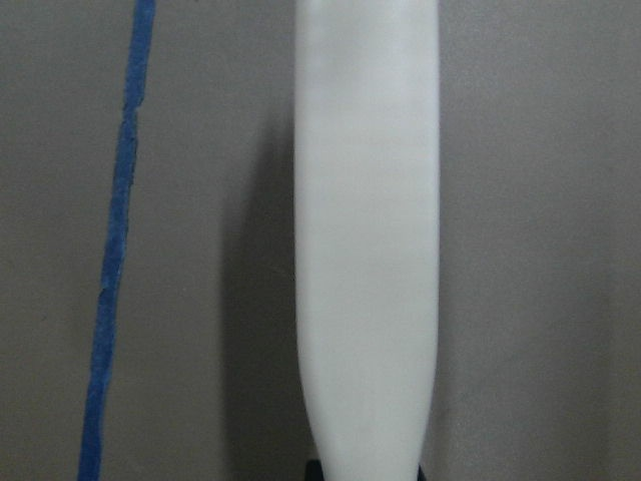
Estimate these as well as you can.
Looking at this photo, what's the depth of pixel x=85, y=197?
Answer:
Roughly 0.218m from the viewpoint.
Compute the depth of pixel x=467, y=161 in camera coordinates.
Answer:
That's 0.225m.
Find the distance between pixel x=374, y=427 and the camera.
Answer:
I'd estimate 0.118m.
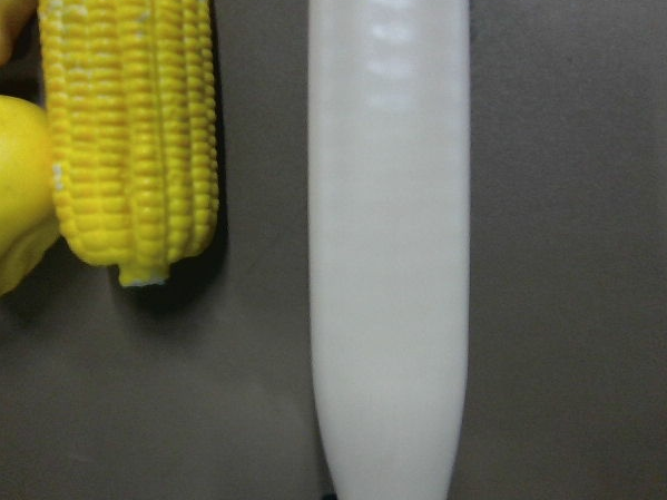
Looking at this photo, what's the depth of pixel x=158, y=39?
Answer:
Roughly 0.157m from the viewpoint.
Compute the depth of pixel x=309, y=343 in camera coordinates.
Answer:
That's 0.197m.
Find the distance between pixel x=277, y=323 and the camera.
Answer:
I'd estimate 0.198m.
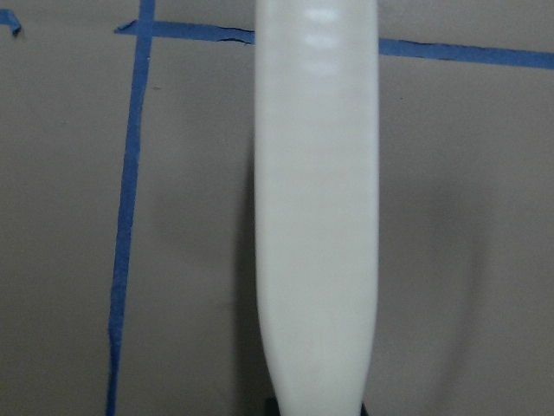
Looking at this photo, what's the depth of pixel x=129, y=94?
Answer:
Roughly 0.257m from the viewpoint.
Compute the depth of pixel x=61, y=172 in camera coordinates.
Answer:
That's 0.259m.
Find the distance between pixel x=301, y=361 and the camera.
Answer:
I'd estimate 0.120m.
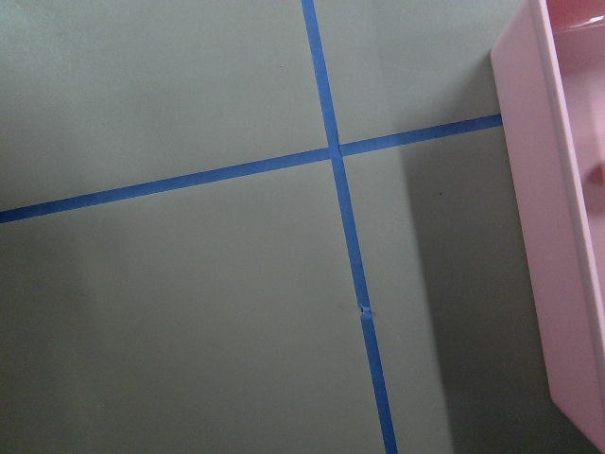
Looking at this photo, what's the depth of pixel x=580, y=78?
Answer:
Roughly 0.352m from the viewpoint.
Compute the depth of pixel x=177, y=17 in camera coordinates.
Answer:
That's 0.370m.
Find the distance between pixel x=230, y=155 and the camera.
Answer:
I'd estimate 0.370m.
